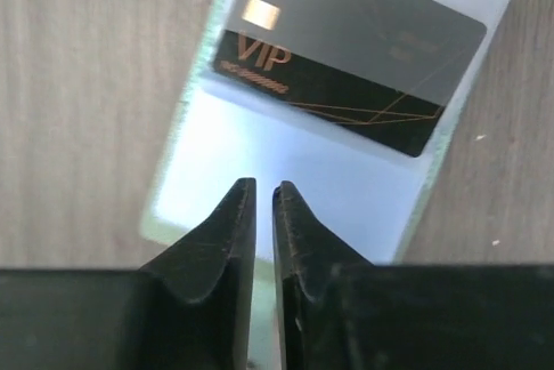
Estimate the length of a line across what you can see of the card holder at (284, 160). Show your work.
True size ≈ 10.4 cm
Edges: (190, 74), (436, 175)
Size in pixels = √((436 − 190)² + (175 − 74)²) = 266 px
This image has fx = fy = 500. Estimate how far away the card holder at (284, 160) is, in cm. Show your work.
Distance from the camera = focal length × true size ÷ size in pixels = 500 × 10.4 ÷ 266 = 19.5 cm
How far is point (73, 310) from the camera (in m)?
0.032
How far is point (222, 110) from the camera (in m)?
0.188
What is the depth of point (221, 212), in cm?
11.5
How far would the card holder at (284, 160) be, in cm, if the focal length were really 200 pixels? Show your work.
Distance from the camera = focal length × true size ÷ size in pixels = 200 × 10.4 ÷ 266 = 7.8 cm
